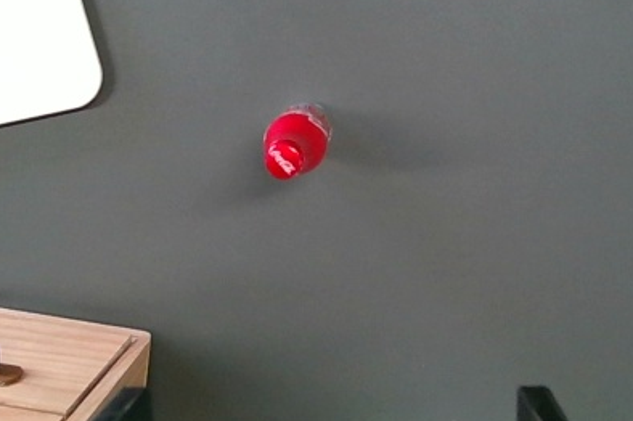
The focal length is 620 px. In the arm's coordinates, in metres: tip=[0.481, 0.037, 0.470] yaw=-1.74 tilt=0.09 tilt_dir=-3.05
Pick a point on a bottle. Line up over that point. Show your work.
Bottle: at (298, 135)
Spot straight below the gripper: (348, 139)
Error right in the image ≈ -0.040 m
Error up in the image ≈ 0.019 m
Image right, in the arm's axes = (cos(yaw), sin(yaw)) = (cos(-1.74), sin(-1.74)) = (-0.168, -0.986)
Image up, in the arm's axes = (-sin(yaw), cos(yaw)) = (0.986, -0.168)
Move = error right · image right + error up · image up = -0.040 · (-0.168, -0.986) + 0.019 · (0.986, -0.168) = (0.025, 0.036) m
Goal = tip + move = (0.481, 0.037) + (0.025, 0.036) = (0.506, 0.073) m
Length of the move = √(0.025² + 0.036²) = 0.044 m
Already lined up (within 0.02 m)? 0.044 ≥ 0.02, so no
